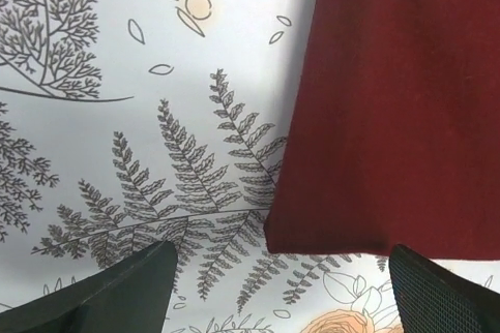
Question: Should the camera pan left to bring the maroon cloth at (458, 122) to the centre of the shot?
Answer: No

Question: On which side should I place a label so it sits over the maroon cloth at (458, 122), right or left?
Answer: Right

